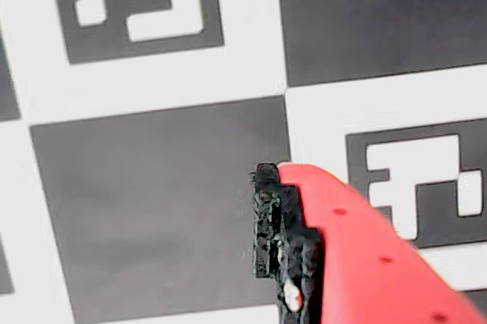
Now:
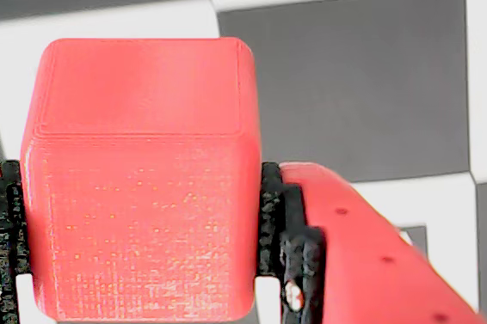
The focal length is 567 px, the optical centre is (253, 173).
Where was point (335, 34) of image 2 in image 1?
out of view
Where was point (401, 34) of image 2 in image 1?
out of view
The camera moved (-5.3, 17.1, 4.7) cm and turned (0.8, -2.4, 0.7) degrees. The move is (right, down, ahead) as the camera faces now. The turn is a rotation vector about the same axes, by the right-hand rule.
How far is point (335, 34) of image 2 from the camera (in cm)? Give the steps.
Match in image 1: out of view, so can't triangulate
Depth ~ 16.8 cm
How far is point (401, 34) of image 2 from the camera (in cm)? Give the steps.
Match in image 1: out of view, so can't triangulate
Depth ~ 16.7 cm
